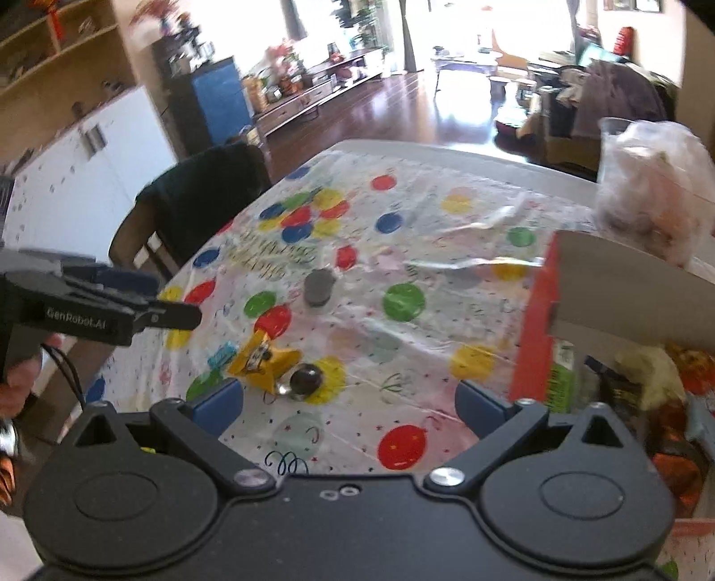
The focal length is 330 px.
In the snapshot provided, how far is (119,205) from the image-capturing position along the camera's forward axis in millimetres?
1531

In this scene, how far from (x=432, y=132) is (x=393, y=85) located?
1.77 meters

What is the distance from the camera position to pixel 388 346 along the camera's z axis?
0.32 metres

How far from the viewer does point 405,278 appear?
375mm

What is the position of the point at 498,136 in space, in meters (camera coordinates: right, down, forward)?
(1.165, -1.324, 2.203)

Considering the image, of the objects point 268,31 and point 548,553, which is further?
point 268,31

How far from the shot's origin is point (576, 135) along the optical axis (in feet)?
4.27

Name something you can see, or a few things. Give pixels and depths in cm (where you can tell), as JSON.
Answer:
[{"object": "yellow packet", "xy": [264, 360], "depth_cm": 30.7}, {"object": "box wall", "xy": [534, 326]}]

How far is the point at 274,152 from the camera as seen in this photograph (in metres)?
2.52

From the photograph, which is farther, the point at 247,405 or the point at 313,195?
the point at 313,195

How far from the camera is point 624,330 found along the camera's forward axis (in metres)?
0.26

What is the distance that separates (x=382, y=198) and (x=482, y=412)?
1.423 feet

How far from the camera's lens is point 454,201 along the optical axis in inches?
18.03

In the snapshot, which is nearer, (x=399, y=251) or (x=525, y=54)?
(x=399, y=251)

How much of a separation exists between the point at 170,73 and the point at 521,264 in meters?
2.45

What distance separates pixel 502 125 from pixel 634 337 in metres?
2.48

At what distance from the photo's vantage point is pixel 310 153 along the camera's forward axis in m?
2.42

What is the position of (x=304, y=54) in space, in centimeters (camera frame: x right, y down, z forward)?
(-48.2, -262.5, 275.3)
